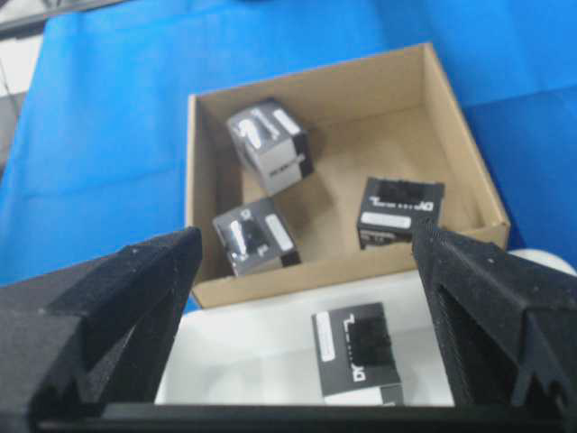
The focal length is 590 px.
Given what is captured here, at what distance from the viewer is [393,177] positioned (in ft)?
1.666

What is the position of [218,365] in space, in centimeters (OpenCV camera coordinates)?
(-4.9, 10.3, 43.0)

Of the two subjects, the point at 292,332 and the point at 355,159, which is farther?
the point at 355,159

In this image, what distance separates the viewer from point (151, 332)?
0.133m

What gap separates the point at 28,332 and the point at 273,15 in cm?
65.3

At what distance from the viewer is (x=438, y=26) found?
61.3 centimetres

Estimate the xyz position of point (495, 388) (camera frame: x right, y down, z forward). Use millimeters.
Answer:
(43, 34, 120)

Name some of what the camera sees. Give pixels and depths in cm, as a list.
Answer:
- cardboard box (297,271): 39.6 cm

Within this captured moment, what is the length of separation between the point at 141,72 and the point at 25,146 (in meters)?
0.150

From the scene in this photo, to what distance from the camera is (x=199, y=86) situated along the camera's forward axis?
63.0 cm

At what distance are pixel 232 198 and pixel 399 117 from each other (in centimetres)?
17.5

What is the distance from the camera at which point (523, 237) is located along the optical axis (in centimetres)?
44.5

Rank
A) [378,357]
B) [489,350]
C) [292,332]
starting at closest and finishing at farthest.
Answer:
[489,350]
[378,357]
[292,332]

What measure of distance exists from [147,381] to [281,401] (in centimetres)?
28.7

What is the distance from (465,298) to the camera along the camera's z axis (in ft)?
0.383

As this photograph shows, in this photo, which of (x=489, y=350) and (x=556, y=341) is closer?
(x=556, y=341)

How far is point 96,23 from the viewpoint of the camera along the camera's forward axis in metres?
0.744

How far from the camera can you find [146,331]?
131 millimetres
